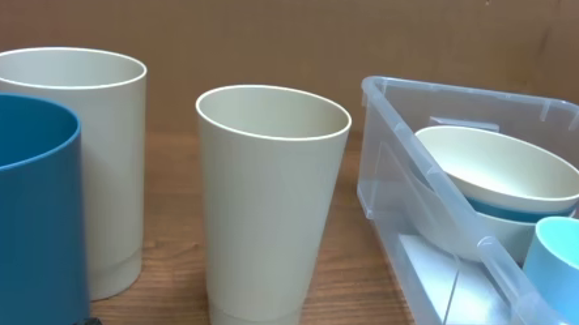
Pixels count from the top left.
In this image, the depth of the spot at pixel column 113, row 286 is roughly 32.5 centimetres.
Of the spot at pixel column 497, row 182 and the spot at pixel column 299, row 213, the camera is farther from the spot at pixel column 497, row 182.
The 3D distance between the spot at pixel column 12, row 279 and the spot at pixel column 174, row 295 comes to 15.7 centimetres.
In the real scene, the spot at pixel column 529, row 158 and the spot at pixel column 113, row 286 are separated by 43.2 centimetres, point to point.
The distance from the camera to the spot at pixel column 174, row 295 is 33.4 centimetres.
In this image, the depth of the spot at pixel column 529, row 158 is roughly 45.3 centimetres.
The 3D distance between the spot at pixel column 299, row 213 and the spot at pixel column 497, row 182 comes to 32.6 centimetres.
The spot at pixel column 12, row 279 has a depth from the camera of 19.0 centimetres.
